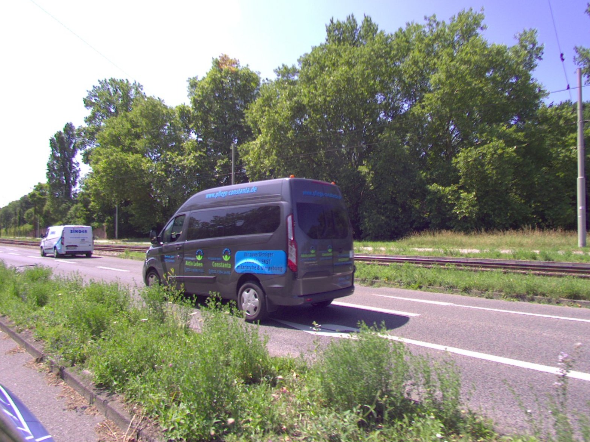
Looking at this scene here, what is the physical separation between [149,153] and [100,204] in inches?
397

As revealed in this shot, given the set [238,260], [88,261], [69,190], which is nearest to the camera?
[238,260]

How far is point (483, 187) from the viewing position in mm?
31352

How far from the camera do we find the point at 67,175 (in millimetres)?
77536

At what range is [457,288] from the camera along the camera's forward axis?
31.3 ft

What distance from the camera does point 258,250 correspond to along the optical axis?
5.98 meters

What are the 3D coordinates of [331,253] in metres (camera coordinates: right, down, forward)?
(0.51, 0.44, 5.07)

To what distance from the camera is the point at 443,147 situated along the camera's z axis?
4383 cm

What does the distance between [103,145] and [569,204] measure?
5418 centimetres

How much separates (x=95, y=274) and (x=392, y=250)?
12.3 meters

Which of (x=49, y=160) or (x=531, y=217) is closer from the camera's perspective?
(x=531, y=217)

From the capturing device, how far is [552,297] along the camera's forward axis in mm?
8114

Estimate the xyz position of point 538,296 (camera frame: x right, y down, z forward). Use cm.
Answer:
(554, 166, 825)

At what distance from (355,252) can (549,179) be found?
3546 cm

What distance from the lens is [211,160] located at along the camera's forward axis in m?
51.1

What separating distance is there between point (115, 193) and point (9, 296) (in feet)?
178

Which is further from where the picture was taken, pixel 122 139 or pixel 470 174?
pixel 122 139

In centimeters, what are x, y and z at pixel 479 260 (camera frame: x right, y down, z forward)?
(834, 172, 1652)

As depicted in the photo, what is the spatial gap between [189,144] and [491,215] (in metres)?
36.5

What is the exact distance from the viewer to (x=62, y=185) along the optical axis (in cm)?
7798

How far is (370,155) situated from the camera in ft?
131

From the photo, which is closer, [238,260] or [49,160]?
[238,260]

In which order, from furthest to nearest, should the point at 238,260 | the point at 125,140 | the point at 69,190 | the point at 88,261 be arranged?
the point at 69,190, the point at 125,140, the point at 88,261, the point at 238,260
